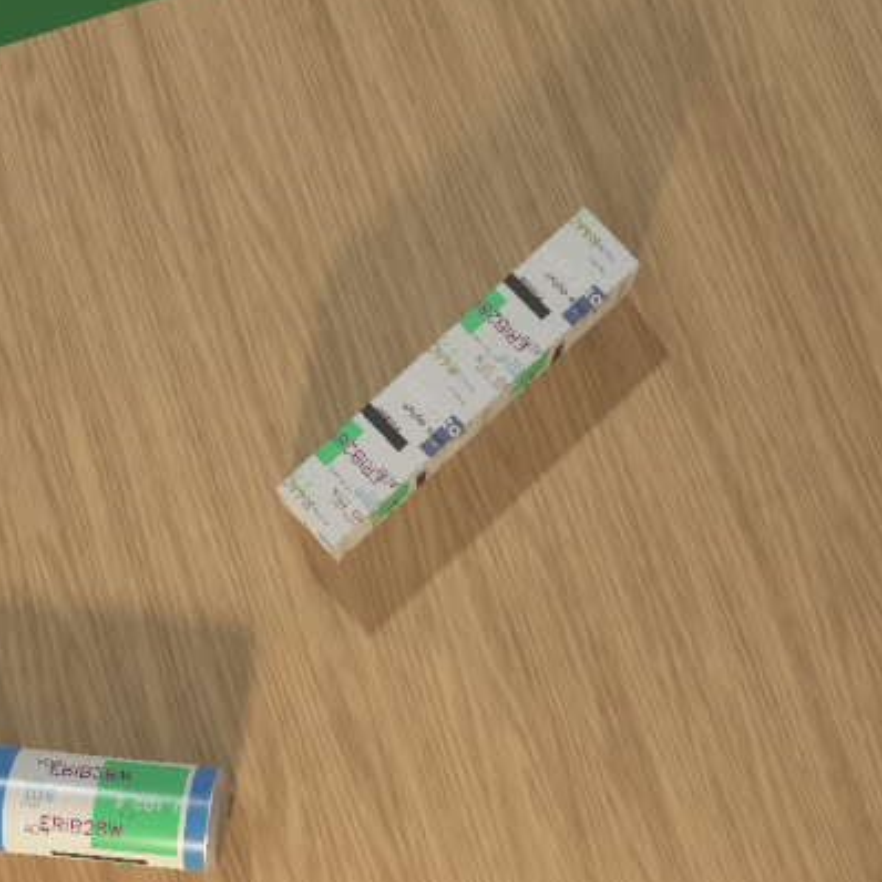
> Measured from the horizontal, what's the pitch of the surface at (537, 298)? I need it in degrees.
0
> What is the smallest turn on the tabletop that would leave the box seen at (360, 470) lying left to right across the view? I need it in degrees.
43
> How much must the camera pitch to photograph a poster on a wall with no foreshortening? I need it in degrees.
79
